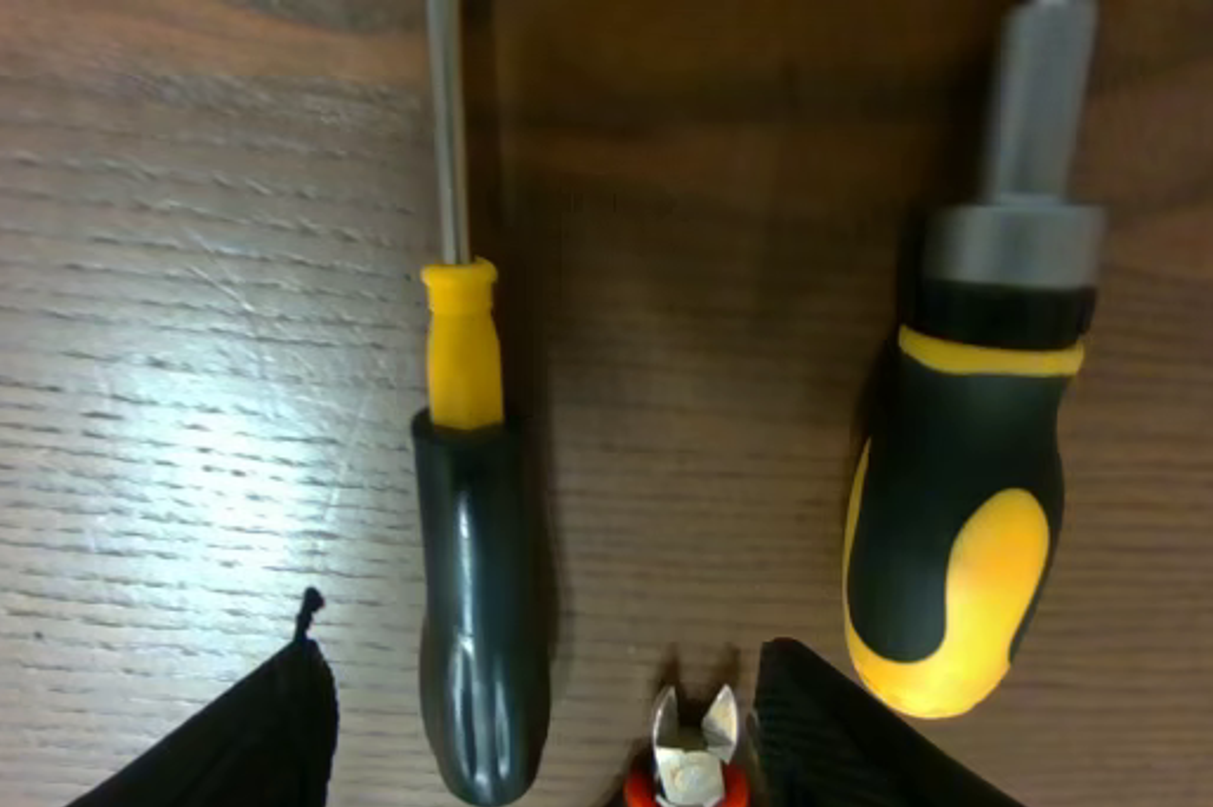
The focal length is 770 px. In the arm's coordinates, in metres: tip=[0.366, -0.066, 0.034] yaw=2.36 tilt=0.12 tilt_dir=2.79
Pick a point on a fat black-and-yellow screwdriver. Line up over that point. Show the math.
Fat black-and-yellow screwdriver: pixel (964, 520)
Spot straight below the gripper: (520, 564)
Gap right in the image ≈ 0.064 m
Gap up in the image ≈ 0.012 m
Image right, in the arm's axes = (cos(yaw), sin(yaw)) = (cos(2.36), sin(2.36)) = (-0.710, 0.704)
Image up, in the arm's axes = (-sin(yaw), cos(yaw)) = (-0.704, -0.710)
Move = gap right × image right + gap up × image up = 0.064 × (-0.710, 0.704) + 0.012 × (-0.704, -0.710) = (-0.054, 0.037) m
Goal = tip + move = (0.366, -0.066) + (-0.054, 0.037) = (0.312, -0.029) m
Length of the move = √((-0.054)² + 0.037²) = 0.065 m
Lined up to begin with (within 0.02 m)? 0.065 ≥ 0.02, so no
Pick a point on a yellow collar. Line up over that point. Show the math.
Yellow collar: pixel (466, 359)
Spot straight below the gripper: (520, 564)
Gap right in the image ≈ -0.008 m
Gap up in the image ≈ 0.035 m
Image right, in the arm's axes = (cos(yaw), sin(yaw)) = (cos(2.36), sin(2.36)) = (-0.710, 0.704)
Image up, in the arm's axes = (-sin(yaw), cos(yaw)) = (-0.704, -0.710)
Move = gap right × image right + gap up × image up = -0.008 × (-0.710, 0.704) + 0.035 × (-0.704, -0.710) = (-0.019, -0.030) m
Goal = tip + move = (0.366, -0.066) + (-0.019, -0.030) = (0.347, -0.096) m
Length of the move = √((-0.019)² + (-0.030)²) = 0.036 m
Lined up to begin with (within 0.02 m)? 0.036 ≥ 0.02, so no
